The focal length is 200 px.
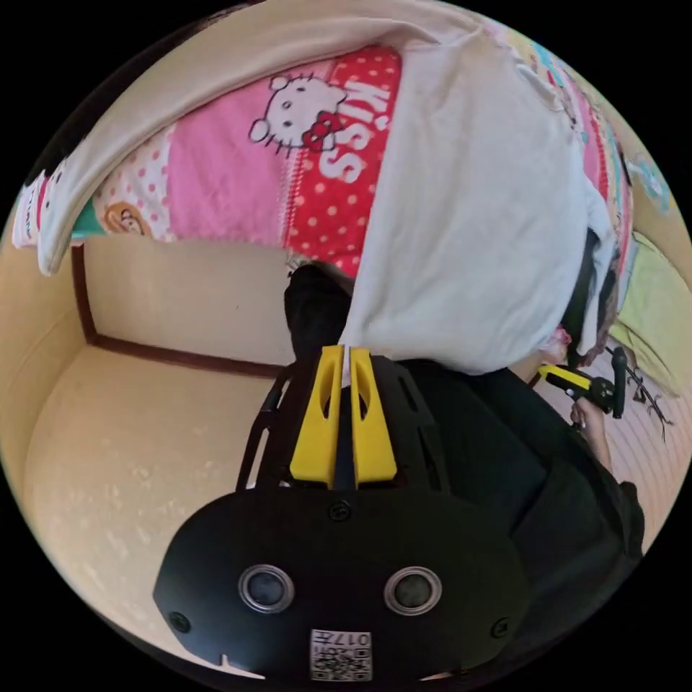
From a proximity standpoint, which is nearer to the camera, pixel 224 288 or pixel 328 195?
pixel 328 195

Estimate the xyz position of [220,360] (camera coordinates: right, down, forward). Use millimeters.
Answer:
(-730, 38, 1026)

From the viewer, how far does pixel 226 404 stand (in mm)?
889

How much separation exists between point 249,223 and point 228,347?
0.996 meters

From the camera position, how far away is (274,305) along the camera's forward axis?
0.877 metres

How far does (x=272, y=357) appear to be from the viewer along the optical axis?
107.5 centimetres

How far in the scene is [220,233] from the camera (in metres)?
0.170

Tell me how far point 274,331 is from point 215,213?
85.9 centimetres

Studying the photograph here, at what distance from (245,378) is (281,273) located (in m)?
0.602

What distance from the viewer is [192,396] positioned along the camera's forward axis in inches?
33.05

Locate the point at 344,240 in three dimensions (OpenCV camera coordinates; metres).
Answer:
(-0.005, -0.117, 0.193)

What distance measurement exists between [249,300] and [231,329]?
0.658ft

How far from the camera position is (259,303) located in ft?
2.806

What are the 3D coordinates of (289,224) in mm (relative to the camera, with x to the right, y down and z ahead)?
(-59, -127, 172)

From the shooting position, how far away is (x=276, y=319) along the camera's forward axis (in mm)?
925

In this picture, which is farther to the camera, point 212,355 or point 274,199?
point 212,355

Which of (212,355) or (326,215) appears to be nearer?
(326,215)

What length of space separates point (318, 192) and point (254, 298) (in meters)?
0.800

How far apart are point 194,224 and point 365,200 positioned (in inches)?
6.93

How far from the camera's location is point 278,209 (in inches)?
6.16

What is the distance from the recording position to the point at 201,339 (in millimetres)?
926
